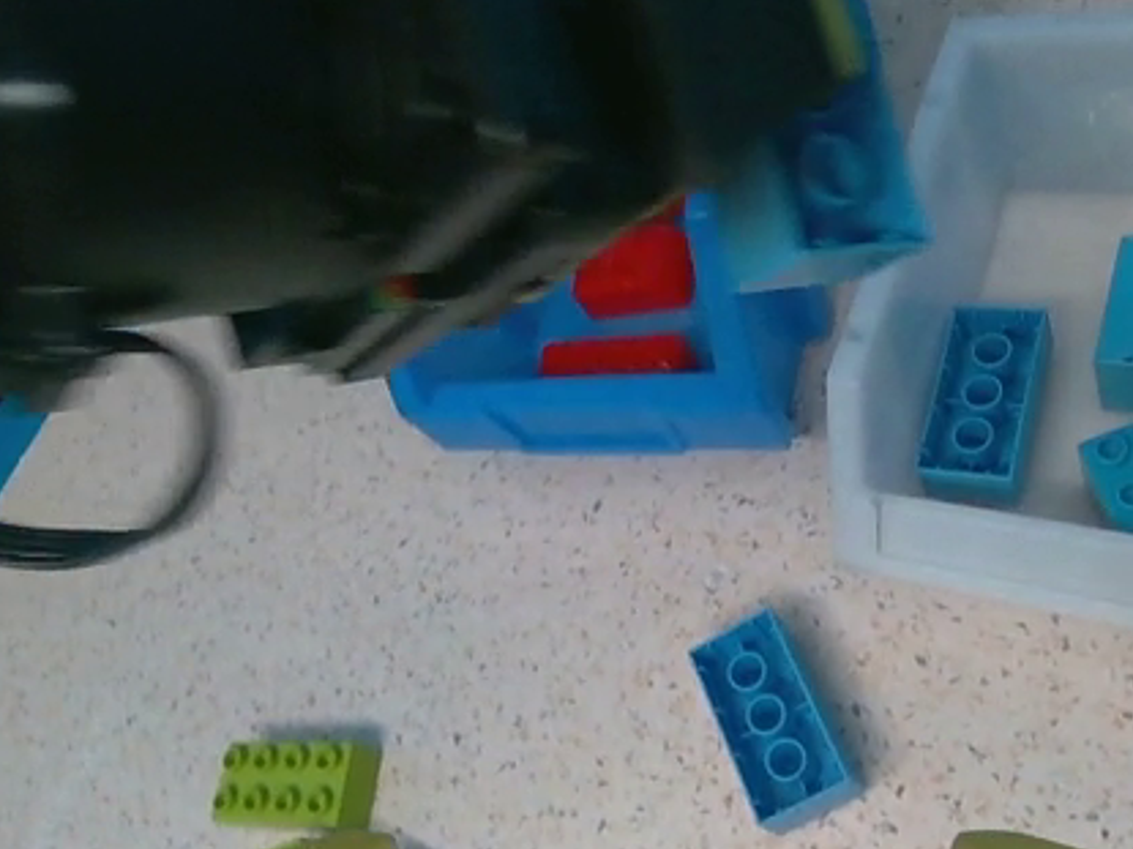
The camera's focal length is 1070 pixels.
If this photo were rotated 90 degrees clockwise, would the green lego @ (279, 784) be below or above the blue brick @ (976, 443)?
(a) above
(b) below
a

To approach the green lego @ (279, 784) from the side facing the blue brick @ (976, 443), do I come in from the right or left, in the camera view?
(a) left
(b) right
b

Is there more horizontal room between the blue lego @ (790, 757) and the right edge of the photo than between it and the left edge?
(a) yes
(b) no
b

